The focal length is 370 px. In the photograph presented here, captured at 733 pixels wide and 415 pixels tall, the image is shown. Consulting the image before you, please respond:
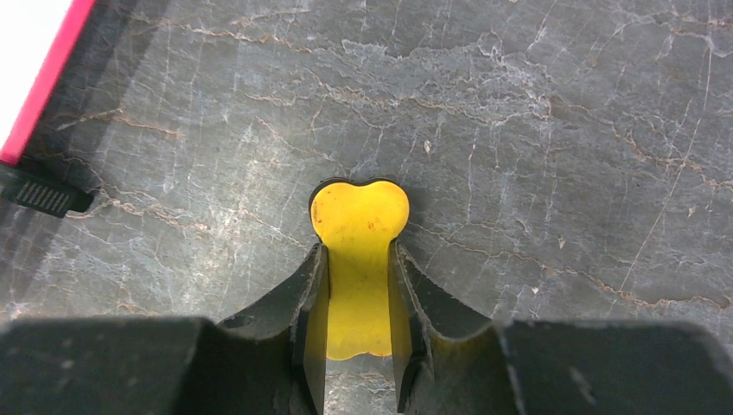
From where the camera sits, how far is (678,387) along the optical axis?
31 mm

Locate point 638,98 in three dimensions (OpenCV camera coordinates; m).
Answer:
(0.120, -0.048, 0.162)

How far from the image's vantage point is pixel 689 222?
0.532 feet

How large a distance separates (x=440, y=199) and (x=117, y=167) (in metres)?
0.148

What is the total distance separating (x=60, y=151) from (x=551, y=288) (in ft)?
0.764

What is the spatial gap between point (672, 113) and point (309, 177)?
162 mm

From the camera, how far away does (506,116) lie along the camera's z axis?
0.538 feet

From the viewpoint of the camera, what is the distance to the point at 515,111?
164 mm

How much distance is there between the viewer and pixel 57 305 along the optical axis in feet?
0.569

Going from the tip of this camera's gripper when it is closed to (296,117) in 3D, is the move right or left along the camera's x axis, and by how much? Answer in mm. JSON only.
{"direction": "left", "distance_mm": 29}

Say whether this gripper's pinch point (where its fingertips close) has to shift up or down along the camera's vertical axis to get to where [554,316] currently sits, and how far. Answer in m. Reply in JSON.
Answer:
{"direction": "down", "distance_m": 0.031}

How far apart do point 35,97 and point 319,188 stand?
11.7 centimetres

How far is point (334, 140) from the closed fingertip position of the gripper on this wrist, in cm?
5.2

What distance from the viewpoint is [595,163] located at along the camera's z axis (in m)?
0.163

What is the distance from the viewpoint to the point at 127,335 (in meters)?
0.033

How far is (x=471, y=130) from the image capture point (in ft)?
0.541

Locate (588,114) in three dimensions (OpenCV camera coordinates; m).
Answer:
(0.098, -0.041, 0.163)

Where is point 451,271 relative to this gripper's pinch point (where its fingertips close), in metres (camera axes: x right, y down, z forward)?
(0.040, 0.011, 0.017)

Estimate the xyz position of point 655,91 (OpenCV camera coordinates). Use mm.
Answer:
(127, -51, 162)

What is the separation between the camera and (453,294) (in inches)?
6.56

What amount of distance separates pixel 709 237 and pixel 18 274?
314 mm

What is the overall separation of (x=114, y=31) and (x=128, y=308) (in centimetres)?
12.8
